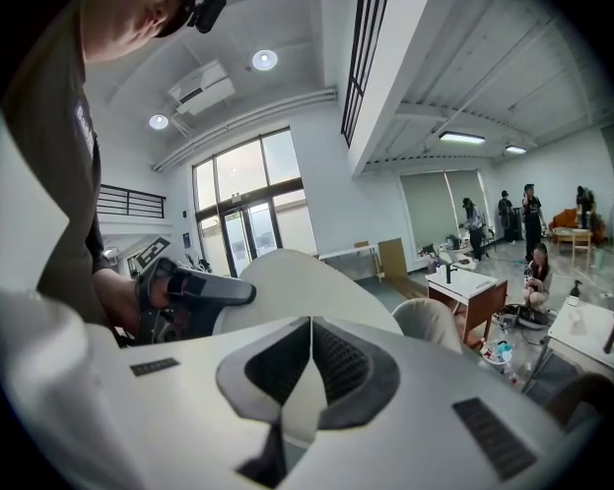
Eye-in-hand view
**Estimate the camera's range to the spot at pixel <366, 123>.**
~1.704 m.

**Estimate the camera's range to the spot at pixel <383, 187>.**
~3.283 m.

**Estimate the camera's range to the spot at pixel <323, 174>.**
~3.381 m.

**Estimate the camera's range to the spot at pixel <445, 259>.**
~2.605 m.

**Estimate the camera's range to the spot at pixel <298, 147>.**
~3.394 m.

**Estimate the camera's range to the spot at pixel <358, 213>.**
~3.362 m.

